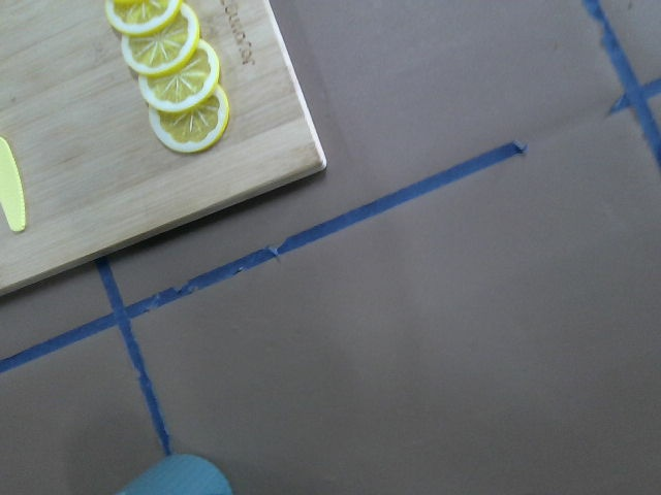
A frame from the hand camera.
From the lens, the spot at pixel [265, 269] is about 14.4 in away.
The spot at pixel [636, 72] sits 13.7 in from the camera.
The spot at pixel [19, 340] is at a depth of 15.1 in.
The spot at pixel [74, 230] is at a depth of 14.4 in.
The estimated depth of the spot at pixel [640, 168] from the camera is 13.5 in.
In camera coordinates, the spot at pixel [206, 211] has a depth of 14.2 in.
